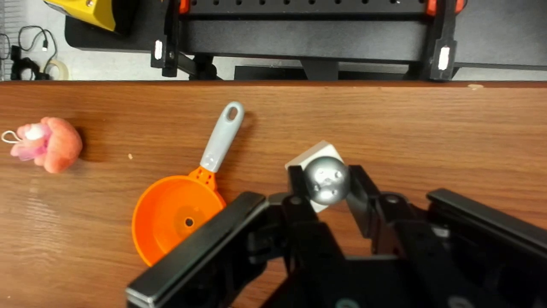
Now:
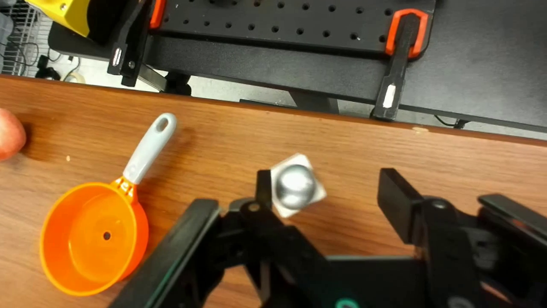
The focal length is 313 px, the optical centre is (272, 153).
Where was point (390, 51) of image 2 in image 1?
[433, 11]
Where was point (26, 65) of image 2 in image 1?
[1, 58]
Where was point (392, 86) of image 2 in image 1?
[445, 48]
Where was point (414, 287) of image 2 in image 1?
on the gripper
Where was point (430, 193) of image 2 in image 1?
[490, 143]
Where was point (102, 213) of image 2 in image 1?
[179, 202]
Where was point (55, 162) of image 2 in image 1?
[117, 161]
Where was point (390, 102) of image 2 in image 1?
[446, 64]
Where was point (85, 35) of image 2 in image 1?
[112, 29]
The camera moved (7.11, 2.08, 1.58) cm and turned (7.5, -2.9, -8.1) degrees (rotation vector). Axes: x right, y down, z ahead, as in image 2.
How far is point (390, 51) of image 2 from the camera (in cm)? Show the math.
Match in image 1: (433, 11)
Lens distortion: small
With the camera's turn undone = (433, 11) rotated by (-7.5, 2.9, 8.1) degrees = (461, 79)
Parallax in x = 461 - 390 = 71 px
Pixels from centre = 461 - 272 = 189 px
Depth = (focal length · move right - pixels from centre · move ahead) / parallax = (313 · 7.11 - 189 · 1.58) / 71 = (2225.43 - 298.62) / 71 = 1926.81 / 71 = 27.1 cm
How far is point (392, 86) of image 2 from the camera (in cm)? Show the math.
Match in image 1: (445, 48)
Lens distortion: small
With the camera's turn undone = (445, 48) rotated by (-7.5, 2.9, 8.1) degrees = (471, 115)
Parallax in x = 471 - 392 = 79 px
Pixels from centre = 471 - 272 = 199 px
Depth = (focal length · move right - pixels from centre · move ahead) / parallax = (313 · 7.11 - 199 · 1.58) / 79 = (2225.43 - 314.42) / 79 = 1911.01 / 79 = 24.2 cm
